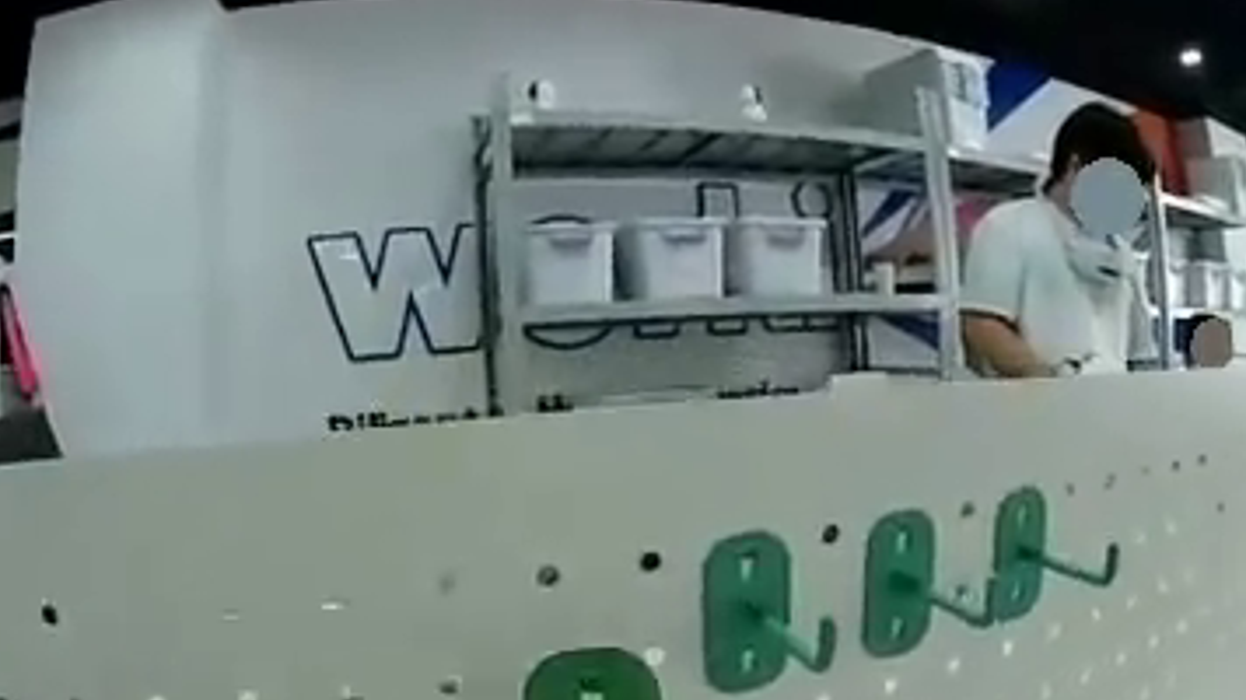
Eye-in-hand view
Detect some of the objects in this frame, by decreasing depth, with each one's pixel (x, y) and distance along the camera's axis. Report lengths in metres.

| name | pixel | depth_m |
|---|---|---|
| white storage bin | [1205, 285] | 2.767 |
| white storage bin | [768, 257] | 2.133 |
| white storage bin | [659, 257] | 2.098 |
| white storage bin | [565, 264] | 2.063 |
| metal shelf rack | [512, 141] | 2.032 |

